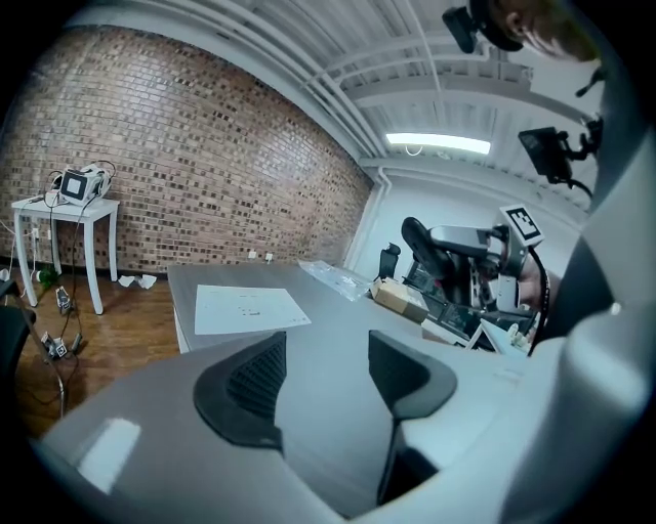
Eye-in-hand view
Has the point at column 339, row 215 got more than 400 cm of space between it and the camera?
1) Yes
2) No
2
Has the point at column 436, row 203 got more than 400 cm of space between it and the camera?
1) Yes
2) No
2
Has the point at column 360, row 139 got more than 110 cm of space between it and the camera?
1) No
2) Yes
2
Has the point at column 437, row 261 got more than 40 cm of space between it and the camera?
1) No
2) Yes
1
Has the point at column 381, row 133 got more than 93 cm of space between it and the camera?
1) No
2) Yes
2
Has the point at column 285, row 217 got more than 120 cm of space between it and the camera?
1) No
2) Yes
2
